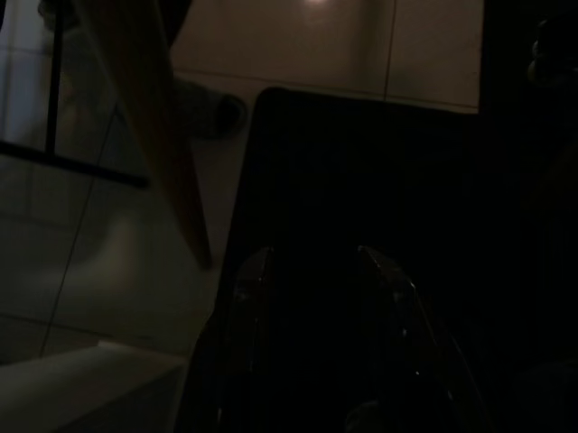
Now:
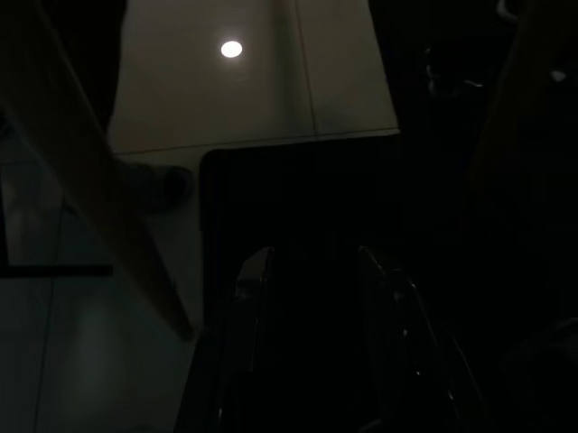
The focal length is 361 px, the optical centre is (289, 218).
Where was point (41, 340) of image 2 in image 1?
[72, 234]
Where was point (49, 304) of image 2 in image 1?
[85, 202]
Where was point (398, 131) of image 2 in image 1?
[477, 111]
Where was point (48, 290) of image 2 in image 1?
[86, 188]
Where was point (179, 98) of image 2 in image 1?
[251, 24]
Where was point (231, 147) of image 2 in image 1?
[293, 88]
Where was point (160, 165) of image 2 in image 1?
[217, 90]
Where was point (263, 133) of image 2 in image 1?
[329, 80]
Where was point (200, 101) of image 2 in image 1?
[272, 32]
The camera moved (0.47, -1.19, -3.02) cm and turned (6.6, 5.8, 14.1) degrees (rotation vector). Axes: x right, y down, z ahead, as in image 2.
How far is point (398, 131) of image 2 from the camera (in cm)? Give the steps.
Match in image 1: (477, 111)
Lens distortion: small
With the camera's turn undone = (477, 111) rotated by (-6.6, -5.8, -14.1) degrees = (404, 123)
Disparity in y = 123 - 131 = -8 px, too small to triangulate
Depth by eye ≈ 80.1 cm
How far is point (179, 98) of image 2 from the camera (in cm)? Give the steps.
Match in image 1: (251, 24)
Lens distortion: small
With the camera's turn undone = (251, 24) rotated by (-6.6, -5.8, -14.1) degrees = (177, 90)
Disparity in y = 90 - 98 = -8 px, too small to triangulate
Depth by eye ≈ 84.1 cm
